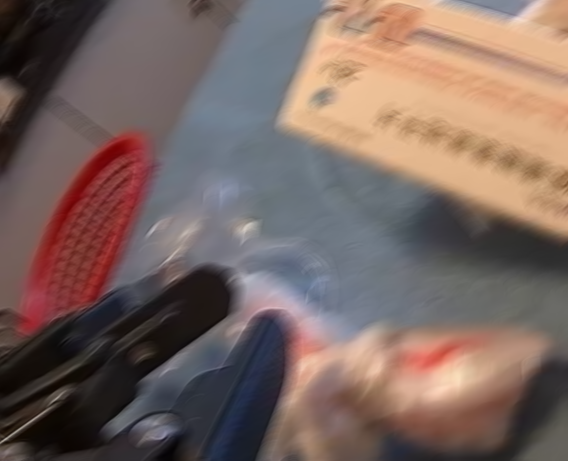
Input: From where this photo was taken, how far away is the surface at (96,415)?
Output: 12.8 cm, roughly.
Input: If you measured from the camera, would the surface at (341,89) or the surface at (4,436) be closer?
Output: Pretty sure it's the surface at (4,436).
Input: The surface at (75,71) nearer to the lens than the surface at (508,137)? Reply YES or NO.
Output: NO.
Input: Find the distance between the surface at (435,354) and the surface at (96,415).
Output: Looks like 8.9 cm.
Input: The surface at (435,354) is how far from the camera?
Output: About 13.1 cm.
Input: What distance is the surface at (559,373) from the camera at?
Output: 13.3 cm.
